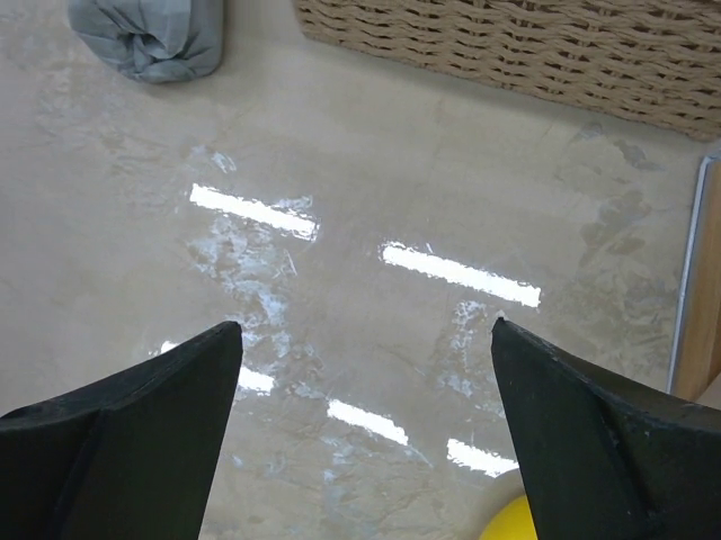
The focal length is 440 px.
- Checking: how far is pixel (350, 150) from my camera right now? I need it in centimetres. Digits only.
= 37.1
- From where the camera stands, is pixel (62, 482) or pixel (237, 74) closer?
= pixel (62, 482)
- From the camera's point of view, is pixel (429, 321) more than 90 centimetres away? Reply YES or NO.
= NO
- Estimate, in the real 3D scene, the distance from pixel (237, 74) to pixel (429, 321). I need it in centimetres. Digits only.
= 27.0
